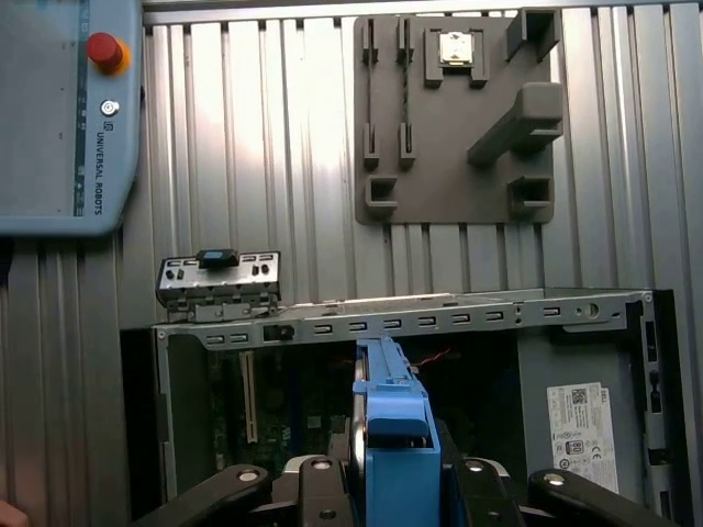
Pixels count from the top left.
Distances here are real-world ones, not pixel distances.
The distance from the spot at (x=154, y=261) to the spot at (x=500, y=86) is 403 mm.
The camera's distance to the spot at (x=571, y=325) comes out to 282 mm.
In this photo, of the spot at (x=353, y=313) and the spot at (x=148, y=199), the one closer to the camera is the spot at (x=353, y=313).
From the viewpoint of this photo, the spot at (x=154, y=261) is 446 mm away.
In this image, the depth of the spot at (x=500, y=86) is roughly 452 mm.
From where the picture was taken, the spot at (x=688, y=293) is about 452 mm away.
